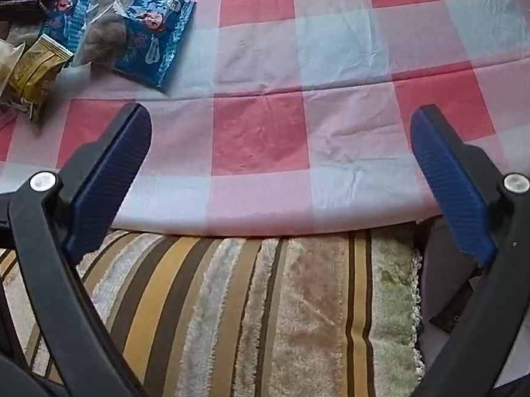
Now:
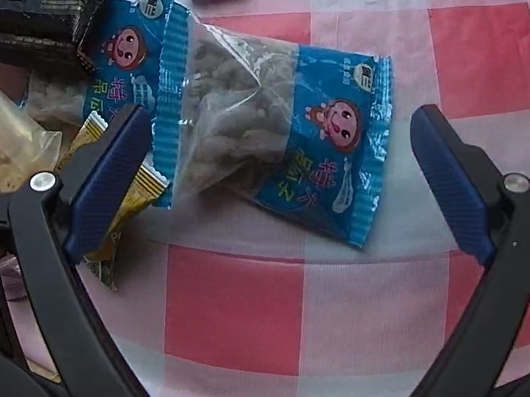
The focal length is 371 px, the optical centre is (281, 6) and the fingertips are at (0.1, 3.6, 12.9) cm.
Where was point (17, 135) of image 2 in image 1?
out of view
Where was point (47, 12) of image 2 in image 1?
out of view
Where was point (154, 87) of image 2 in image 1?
[73, 16]
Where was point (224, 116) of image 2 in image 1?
[98, 18]
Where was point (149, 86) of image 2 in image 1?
[72, 17]
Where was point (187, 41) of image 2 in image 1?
out of view
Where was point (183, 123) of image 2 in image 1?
[83, 28]
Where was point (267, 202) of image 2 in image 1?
[120, 68]
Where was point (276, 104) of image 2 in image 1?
[120, 9]
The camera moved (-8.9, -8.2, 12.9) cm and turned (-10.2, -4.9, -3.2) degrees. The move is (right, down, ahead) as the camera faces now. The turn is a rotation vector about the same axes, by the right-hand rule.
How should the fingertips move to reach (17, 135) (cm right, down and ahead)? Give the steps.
Match in image 1: out of view, so can't triangulate
Depth ≈ 12.7 cm
Right of the camera ≈ -11.8 cm
Down from the camera ≈ 5.7 cm
From the fingertips = (right, down, depth) - fingertips = (-11.8, 5.7, 12.7) - (0.1, 3.6, 12.9) = (-11.9, 2.1, -0.2) cm
If I closed now, would that point be between the fingertips? no
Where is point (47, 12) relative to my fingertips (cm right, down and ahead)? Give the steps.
Match in image 1: out of view, so can't triangulate
Depth ≈ 15.5 cm
Right of the camera ≈ -11.4 cm
Down from the camera ≈ 0.3 cm
From the fingertips = (right, down, depth) - fingertips = (-11.4, 0.3, 15.5) - (0.1, 3.6, 12.9) = (-11.5, -3.3, 2.6) cm
If I closed now, would that point be between the fingertips? no
